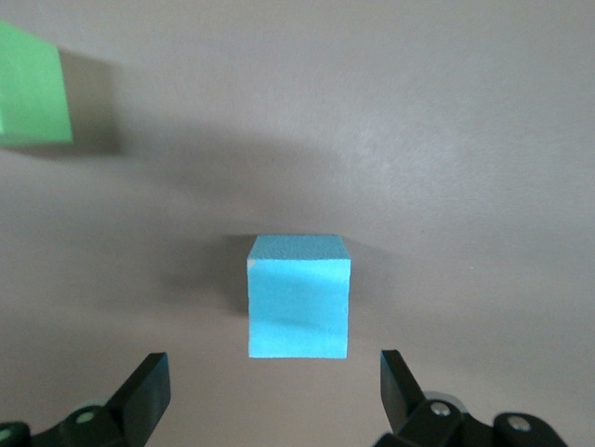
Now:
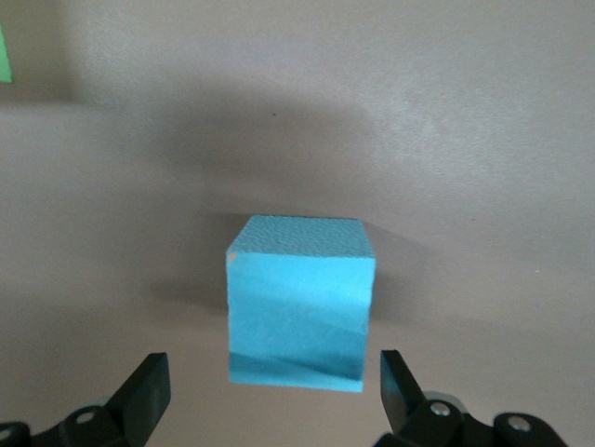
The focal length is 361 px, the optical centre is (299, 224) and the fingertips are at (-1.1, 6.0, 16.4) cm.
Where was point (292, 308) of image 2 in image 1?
[294, 298]
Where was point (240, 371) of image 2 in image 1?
[257, 348]
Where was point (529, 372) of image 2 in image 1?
[475, 347]
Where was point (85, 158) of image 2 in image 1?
[126, 197]
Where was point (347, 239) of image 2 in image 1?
[330, 249]
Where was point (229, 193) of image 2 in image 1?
[239, 218]
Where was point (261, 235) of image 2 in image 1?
[268, 247]
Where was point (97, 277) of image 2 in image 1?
[130, 289]
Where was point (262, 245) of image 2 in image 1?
[271, 254]
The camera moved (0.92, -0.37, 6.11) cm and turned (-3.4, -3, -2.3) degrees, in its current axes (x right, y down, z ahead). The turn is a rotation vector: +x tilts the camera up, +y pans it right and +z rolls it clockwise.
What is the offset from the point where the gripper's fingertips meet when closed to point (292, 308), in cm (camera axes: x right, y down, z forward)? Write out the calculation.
In image 1: (294, 298)
Lens distortion: small
Corrected for the turn = (294, 298) rotated by (3.4, 3, 2.3) degrees = (310, 276)
Shift in y = 276 - 308 = -32 px
Pixels from centre = 276 - 224 = 52 px
Depth = (focal length · move down - pixels from centre · move ahead) / shift = (361 · (-0.37) - 52 · 6.11) / (-32) = (-133.57 - 317.72) / (-32) = -451.29 / (-32) = 14.1 cm
Right of the camera = (x - centre x) · depth / focal length = (292 - 299) · 14.1 / 361 = -0.3 cm
Down from the camera = (y - centre y) · depth / focal length = (308 - 224) · 14.1 / 361 = 3.3 cm
From the fingertips = (right, down, depth) - fingertips = (-0.3, 3.3, 14.1) - (-1.1, 6.0, 16.4) = (0.8, -2.7, -2.3) cm
Would the fingertips close on that exact spot? no
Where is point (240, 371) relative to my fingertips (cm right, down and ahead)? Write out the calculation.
In image 1: (257, 348)
Lens distortion: small
Corrected for the turn = (257, 348) rotated by (3.4, 3, 2.3) degrees = (272, 323)
Shift in y = 323 - 371 = -48 px
Pixels from centre = 323 - 224 = 99 px
Depth = (focal length · move down - pixels from centre · move ahead) / shift = (361 · (-0.37) - 99 · 6.11) / (-48) = (-133.57 - 604.89) / (-48) = -738.46 / (-48) = 15.4 cm
Right of the camera = (x - centre x) · depth / focal length = (240 - 299) · 15.4 / 361 = -2.5 cm
Down from the camera = (y - centre y) · depth / focal length = (371 - 224) · 15.4 / 361 = 6.3 cm
From the fingertips = (right, down, depth) - fingertips = (-2.5, 6.3, 15.4) - (-1.1, 6.0, 16.4) = (-1.4, 0.3, -1.0) cm
Would the fingertips close on that exact spot? yes
